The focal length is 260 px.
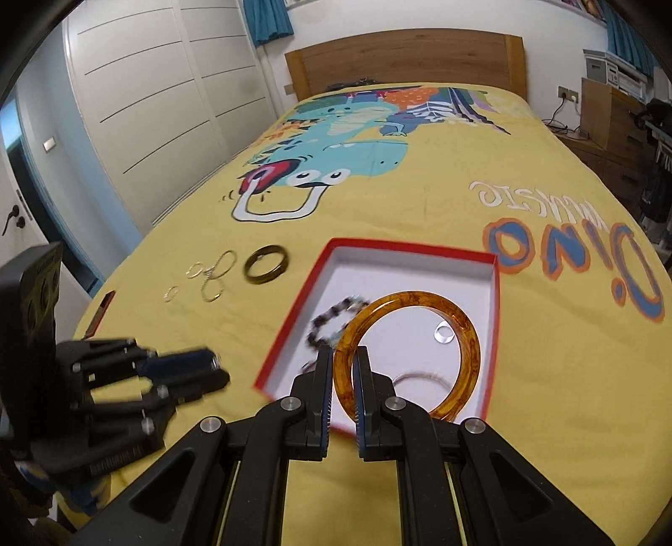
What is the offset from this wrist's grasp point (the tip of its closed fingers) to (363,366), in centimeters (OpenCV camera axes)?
(0.7, -0.5, -3.0)

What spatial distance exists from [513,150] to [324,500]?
82.8 cm

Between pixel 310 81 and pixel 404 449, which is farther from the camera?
pixel 310 81

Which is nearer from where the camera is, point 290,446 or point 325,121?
point 290,446

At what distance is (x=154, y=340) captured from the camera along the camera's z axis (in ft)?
1.13

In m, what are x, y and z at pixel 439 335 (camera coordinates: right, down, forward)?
(0.098, 0.049, 0.245)

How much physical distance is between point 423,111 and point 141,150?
4.223 feet

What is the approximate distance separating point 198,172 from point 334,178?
1093 millimetres

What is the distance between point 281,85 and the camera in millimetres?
1507

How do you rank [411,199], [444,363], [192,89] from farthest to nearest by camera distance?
[192,89]
[411,199]
[444,363]

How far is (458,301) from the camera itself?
0.859ft

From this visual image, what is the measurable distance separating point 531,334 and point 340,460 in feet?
0.74

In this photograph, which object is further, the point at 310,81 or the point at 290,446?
the point at 310,81

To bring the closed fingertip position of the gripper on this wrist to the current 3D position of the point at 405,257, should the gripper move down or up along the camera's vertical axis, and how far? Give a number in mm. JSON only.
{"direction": "up", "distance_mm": 71}

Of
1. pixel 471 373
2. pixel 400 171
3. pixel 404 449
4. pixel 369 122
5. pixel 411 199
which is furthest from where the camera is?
pixel 369 122

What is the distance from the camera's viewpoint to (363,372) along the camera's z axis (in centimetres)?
9.5

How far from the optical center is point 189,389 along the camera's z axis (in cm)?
12.5

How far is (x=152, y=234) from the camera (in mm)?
686

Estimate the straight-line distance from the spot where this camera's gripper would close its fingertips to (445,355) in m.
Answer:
0.14

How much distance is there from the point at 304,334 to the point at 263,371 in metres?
0.07

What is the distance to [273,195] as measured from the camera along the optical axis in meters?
0.54

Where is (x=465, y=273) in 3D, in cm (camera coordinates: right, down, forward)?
(14.1, -1.6, 27.2)

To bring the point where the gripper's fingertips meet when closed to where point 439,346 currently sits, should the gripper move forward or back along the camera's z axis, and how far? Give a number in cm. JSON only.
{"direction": "forward", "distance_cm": 10.9}

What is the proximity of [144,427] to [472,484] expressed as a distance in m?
0.14

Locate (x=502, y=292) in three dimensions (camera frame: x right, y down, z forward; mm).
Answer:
(184, 7, 257)

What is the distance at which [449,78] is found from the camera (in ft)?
3.54

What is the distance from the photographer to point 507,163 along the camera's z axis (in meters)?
0.47
